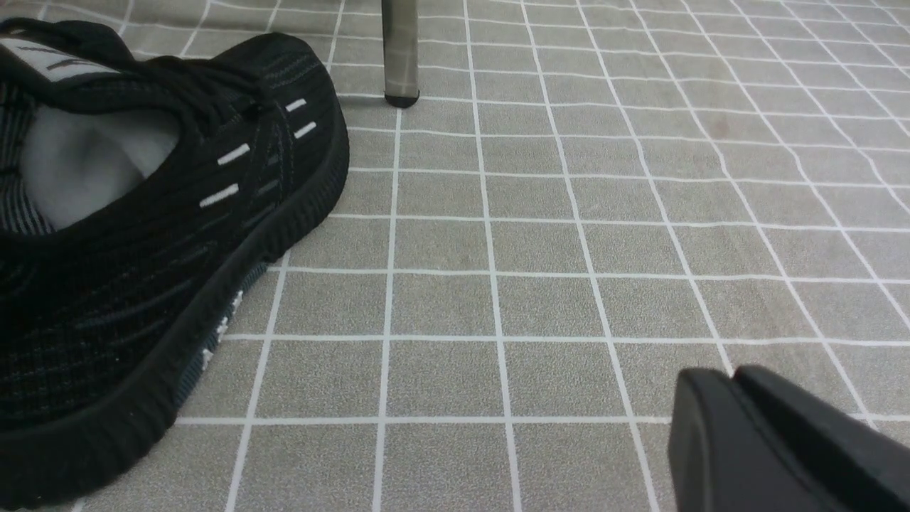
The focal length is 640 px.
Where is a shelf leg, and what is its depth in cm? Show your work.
Pixel: (401, 49)
Edge pixels: (383, 54), (417, 53)
Span in the image = √((417 − 383)² + (54 − 53)²) = 34 px
Real span ≈ 2.0 cm
Distance = focal length × real span / span in the image = 640 × 2.0 / 34 = 37.6 cm
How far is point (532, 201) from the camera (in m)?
0.33
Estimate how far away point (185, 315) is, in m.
0.23
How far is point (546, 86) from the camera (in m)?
0.42
